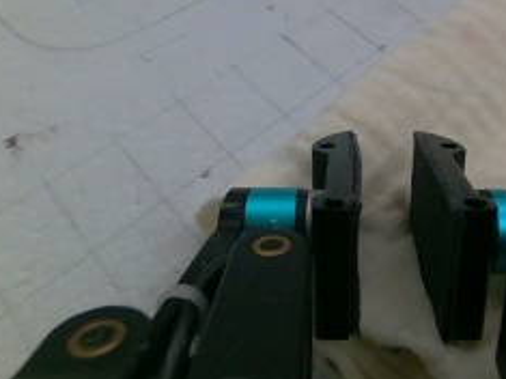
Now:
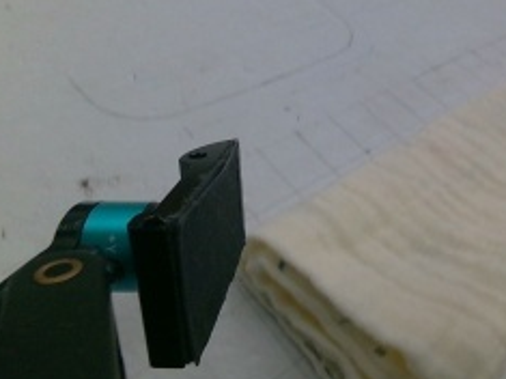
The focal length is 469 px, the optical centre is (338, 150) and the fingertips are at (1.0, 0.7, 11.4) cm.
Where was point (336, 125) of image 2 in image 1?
[338, 19]
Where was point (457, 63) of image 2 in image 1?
out of view
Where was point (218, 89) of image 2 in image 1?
out of view
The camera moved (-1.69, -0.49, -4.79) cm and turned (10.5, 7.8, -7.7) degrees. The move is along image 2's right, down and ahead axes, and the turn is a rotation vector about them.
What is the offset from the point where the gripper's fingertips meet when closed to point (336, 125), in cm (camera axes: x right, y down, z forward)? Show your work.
In image 1: (338, 19)
Lens distortion: small
With the camera's turn undone = (338, 19) rotated by (-10.5, -7.8, 7.7) degrees = (286, 104)
Parallax in x = 286 − 336 = -50 px
Pixels from centre = 286 − 338 = -52 px
Depth = (focal length × move right − pixels from centre × move ahead) ÷ parallax = (469 × (-1.69) − (-52) × (-4.79)) ÷ (-50) = (-792.61 − 249.08) ÷ (-50) = -1041.69 ÷ (-50) = 20.8 cm
Right of the camera = (x − centre x) × depth ÷ focal length = (336 − 338) × 20.8 ÷ 469 = -0.1 cm
Down from the camera = (y − centre y) × depth ÷ focal length = (125 − 150) × 20.8 ÷ 469 = -1.1 cm
Offset = (right, down, depth) − fingertips = (-0.1, -1.1, 20.8) − (1.0, 0.7, 11.4) = (-1.1, -1.8, 9.4) cm
Between the fingers? no
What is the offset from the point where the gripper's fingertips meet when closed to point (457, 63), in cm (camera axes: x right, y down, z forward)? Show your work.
In image 1: out of view, so can't triangulate
Estimated depth ≈ 26.7 cm
Right of the camera = (x − centre x) × depth ÷ focal length = (457 − 338) × 26.7 ÷ 469 = 6.8 cm
Down from the camera = (y − centre y) × depth ÷ focal length = (63 − 150) × 26.7 ÷ 469 = -5.0 cm
Offset = (right, down, depth) − fingertips = (6.8, -5.0, 26.7) − (1.0, 0.7, 11.4) = (5.8, -5.7, 15.3) cm
Between the fingers? no
